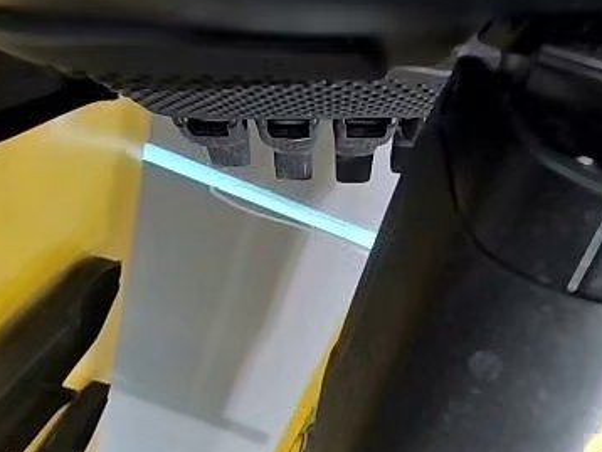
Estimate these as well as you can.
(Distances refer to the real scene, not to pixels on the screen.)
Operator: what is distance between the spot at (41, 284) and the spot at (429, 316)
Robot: 571 mm
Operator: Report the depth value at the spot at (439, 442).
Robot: 72 mm
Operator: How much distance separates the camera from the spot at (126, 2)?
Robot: 62 mm
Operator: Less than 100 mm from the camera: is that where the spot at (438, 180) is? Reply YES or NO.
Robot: YES
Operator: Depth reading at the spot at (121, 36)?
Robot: 66 mm
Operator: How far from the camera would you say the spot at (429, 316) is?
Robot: 65 mm
